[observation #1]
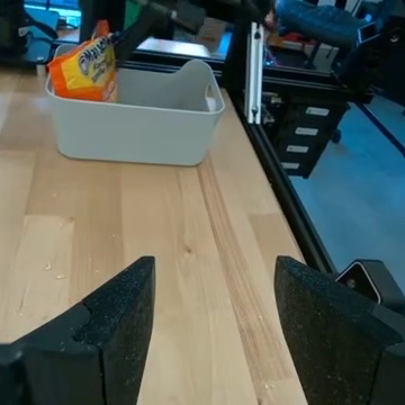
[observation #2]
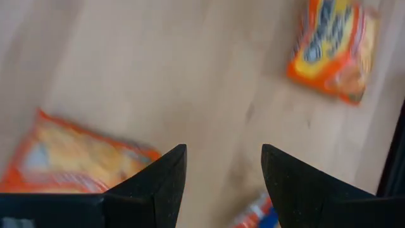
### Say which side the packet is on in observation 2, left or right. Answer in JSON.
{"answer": "right"}

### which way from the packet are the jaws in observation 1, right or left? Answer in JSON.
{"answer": "right"}

